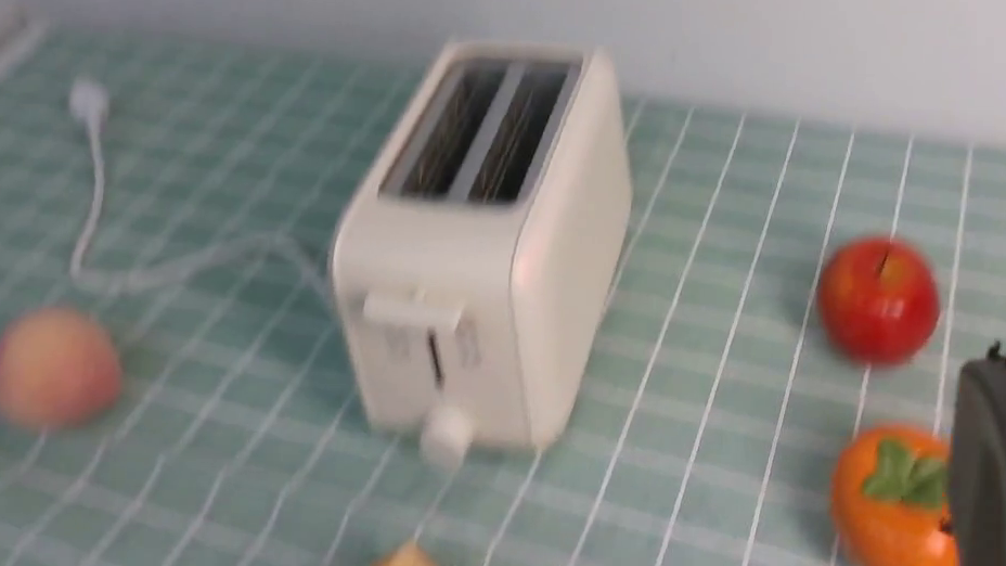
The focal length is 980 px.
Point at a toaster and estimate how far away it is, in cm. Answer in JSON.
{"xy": [479, 236], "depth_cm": 54.4}
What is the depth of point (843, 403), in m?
0.64
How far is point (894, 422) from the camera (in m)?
0.62
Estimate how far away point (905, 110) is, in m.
0.84
